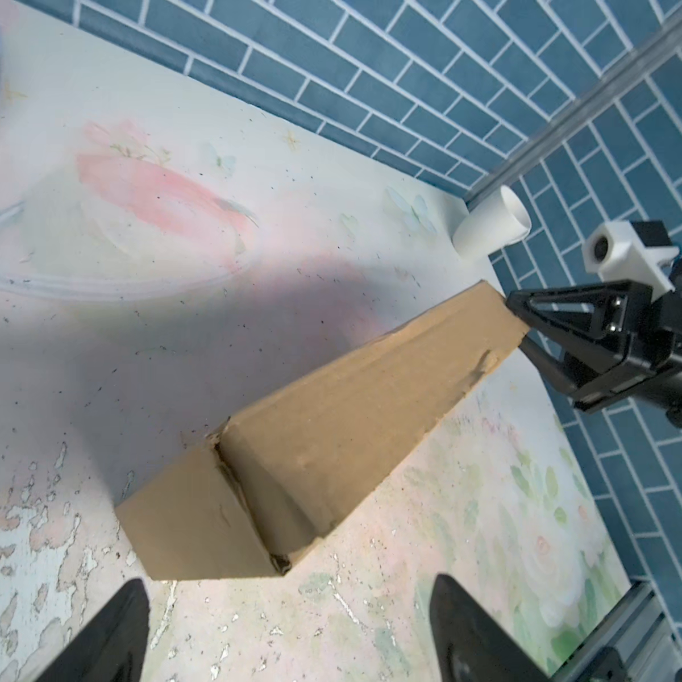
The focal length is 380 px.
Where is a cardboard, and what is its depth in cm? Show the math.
Location: (234, 512)
Opposite edges: (287, 386), (370, 492)
Size in pixels = √((370 - 287)² + (492 - 386)²) = 135 px
Real size ≈ 4.6 cm
Distance from the camera = focal length × real size / size in pixels = 380 × 4.6 / 135 = 12.9 cm
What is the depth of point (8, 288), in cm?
26.8
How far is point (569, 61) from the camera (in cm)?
61.4
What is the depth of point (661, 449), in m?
0.601
